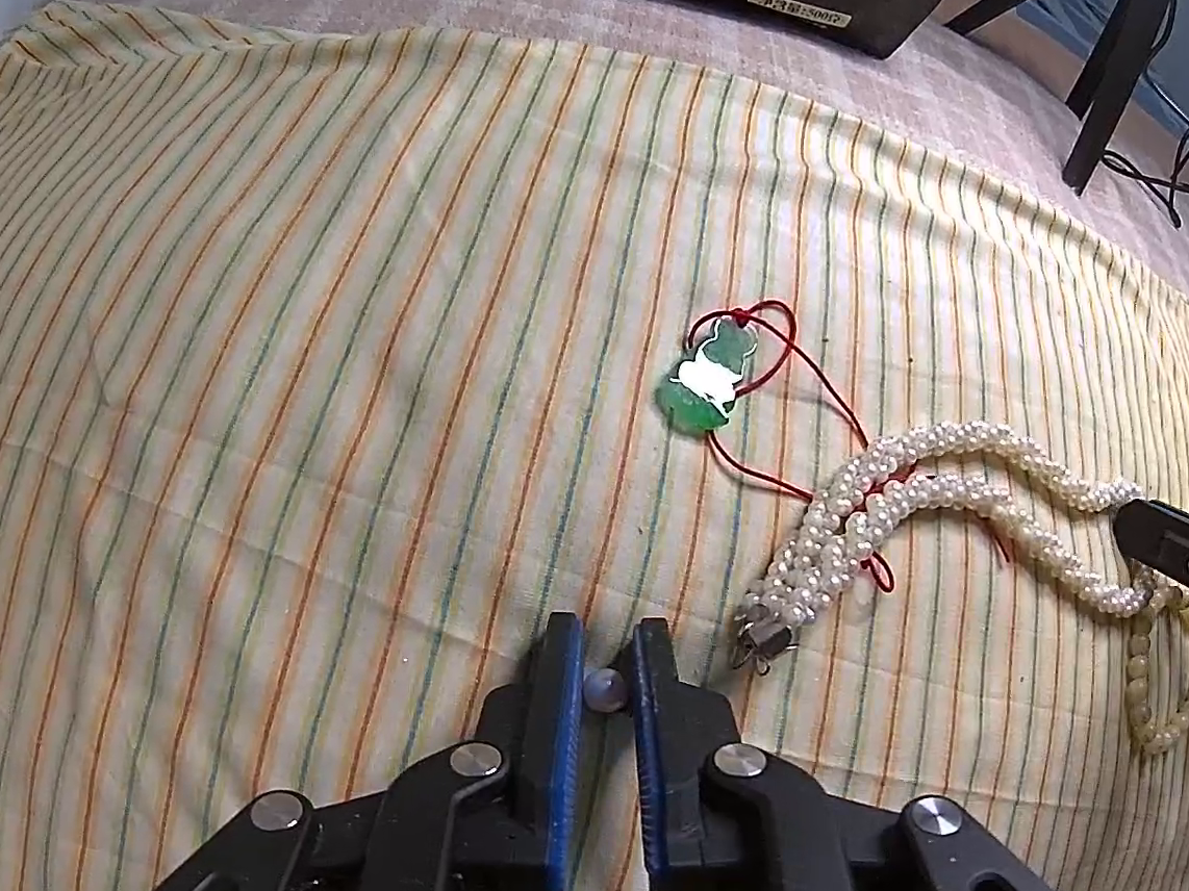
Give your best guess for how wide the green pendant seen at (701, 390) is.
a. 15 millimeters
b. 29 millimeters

a

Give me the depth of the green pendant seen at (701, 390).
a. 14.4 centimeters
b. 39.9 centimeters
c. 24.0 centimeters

a

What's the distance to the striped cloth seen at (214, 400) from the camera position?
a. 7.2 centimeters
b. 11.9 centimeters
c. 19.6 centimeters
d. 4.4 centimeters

b

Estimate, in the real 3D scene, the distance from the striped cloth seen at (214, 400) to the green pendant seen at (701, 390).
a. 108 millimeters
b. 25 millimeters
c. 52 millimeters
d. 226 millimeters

a

